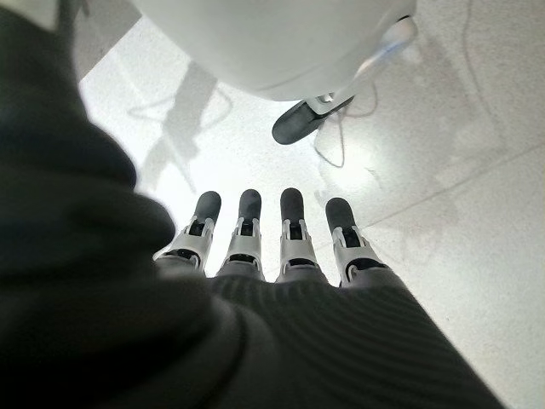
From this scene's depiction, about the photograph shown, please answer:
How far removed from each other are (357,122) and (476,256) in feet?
1.213

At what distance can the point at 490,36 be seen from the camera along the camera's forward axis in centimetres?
42.8

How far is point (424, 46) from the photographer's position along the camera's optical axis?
0.457 m

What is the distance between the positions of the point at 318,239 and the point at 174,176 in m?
0.404

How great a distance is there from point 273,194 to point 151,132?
35.9 cm

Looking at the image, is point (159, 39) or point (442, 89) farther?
point (159, 39)

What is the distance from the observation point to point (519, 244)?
0.491 m

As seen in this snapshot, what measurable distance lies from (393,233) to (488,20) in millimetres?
417

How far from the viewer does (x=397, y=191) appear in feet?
1.776

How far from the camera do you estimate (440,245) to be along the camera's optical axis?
0.534m

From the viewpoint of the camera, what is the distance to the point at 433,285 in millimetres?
550

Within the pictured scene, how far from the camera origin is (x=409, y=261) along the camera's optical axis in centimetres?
55.6

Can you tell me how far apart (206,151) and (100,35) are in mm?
397

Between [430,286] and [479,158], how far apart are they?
0.279 m

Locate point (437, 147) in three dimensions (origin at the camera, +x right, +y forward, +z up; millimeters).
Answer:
(367, 497, 115)

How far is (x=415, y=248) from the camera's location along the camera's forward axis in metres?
0.548

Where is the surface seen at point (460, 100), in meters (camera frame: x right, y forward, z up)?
(0.385, 0.462, 0.194)

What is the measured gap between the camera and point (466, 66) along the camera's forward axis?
44.6 cm

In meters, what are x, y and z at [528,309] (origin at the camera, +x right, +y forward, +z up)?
(0.574, 0.505, -0.213)

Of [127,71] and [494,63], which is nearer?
[494,63]
